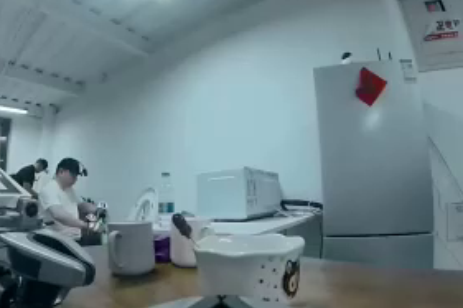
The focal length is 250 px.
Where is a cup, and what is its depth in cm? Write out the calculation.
Location: (130, 242)
Edges: (107, 249), (154, 249)
Apparent size = 154 - 107 = 47 px
Real size ≈ 7.7 cm
Depth = focal length * real size / apparent size = 250 * 7.7 / 47 = 41.0 cm
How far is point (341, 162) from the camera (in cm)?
105.8
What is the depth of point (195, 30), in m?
2.458
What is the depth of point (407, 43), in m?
1.269
